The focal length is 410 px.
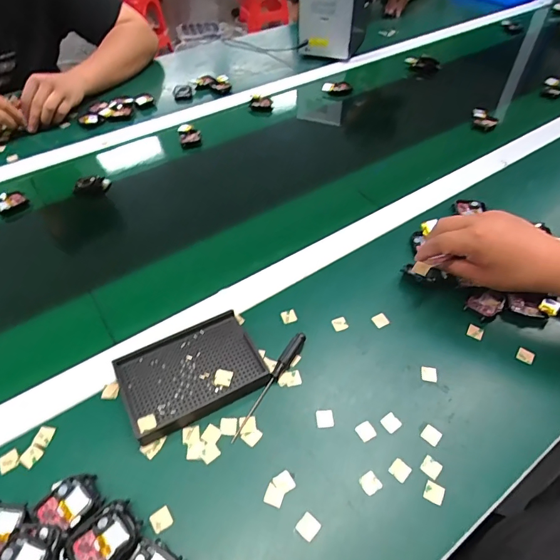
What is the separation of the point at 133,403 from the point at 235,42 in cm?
100.9

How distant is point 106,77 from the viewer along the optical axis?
2.745 feet

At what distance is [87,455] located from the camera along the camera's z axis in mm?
373

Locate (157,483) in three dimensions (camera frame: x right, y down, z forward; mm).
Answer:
(-108, 180, 363)

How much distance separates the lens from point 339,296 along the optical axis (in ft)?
1.617

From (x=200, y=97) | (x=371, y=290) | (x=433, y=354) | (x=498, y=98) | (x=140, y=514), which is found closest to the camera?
(x=140, y=514)

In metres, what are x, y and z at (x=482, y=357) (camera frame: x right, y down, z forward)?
(0.219, 0.084, 0.445)

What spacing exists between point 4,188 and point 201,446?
54.6 centimetres

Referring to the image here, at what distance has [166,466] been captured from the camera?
0.373 metres

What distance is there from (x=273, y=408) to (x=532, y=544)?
0.765ft

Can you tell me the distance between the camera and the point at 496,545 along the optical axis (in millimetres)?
344

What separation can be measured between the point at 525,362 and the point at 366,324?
0.563 ft

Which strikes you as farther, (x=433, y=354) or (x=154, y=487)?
(x=433, y=354)

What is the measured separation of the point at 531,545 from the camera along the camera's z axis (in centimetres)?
31.6

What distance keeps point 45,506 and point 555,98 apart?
1089 millimetres

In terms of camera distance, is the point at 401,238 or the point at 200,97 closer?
the point at 401,238

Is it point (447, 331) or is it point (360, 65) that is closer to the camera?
point (447, 331)

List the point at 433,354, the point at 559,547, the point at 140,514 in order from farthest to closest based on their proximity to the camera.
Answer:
the point at 433,354, the point at 140,514, the point at 559,547

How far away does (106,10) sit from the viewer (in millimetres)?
912

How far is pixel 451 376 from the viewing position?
1.406ft

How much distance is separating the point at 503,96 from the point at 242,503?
1.667 meters

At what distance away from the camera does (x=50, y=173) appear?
0.690 meters

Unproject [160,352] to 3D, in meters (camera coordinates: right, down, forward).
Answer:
(-0.126, 0.077, 0.431)
